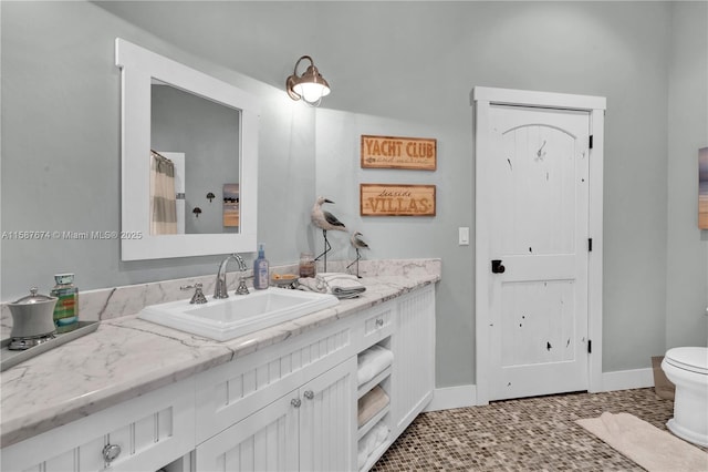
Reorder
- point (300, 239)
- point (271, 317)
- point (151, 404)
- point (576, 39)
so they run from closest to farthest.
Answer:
point (151, 404)
point (271, 317)
point (300, 239)
point (576, 39)

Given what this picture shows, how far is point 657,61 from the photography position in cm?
266

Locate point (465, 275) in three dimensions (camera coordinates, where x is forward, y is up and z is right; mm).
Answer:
(2379, -279, 789)

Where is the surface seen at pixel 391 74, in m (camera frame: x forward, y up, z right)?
(2.28, 1.09, 0.25)

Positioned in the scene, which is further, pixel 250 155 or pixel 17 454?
pixel 250 155

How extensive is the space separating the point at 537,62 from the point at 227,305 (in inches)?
105

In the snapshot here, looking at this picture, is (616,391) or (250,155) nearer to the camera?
(250,155)

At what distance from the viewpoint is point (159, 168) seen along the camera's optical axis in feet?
4.60

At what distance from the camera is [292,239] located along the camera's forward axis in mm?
2086

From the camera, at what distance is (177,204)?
1.48 m

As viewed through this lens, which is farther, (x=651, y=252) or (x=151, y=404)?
(x=651, y=252)

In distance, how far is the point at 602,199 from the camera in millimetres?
2527

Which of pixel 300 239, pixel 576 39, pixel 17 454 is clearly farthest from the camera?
pixel 576 39

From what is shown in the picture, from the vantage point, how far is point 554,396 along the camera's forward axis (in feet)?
8.19

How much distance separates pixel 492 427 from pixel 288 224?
1798 millimetres

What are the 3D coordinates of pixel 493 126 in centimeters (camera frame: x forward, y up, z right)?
(238, 77, 99)

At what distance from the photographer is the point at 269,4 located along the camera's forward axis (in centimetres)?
190

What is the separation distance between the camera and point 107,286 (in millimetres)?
1247

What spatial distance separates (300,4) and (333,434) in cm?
231

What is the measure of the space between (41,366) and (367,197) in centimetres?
177

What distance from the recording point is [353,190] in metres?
2.25

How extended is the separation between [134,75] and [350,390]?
153 cm

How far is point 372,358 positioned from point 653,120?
2.91 m
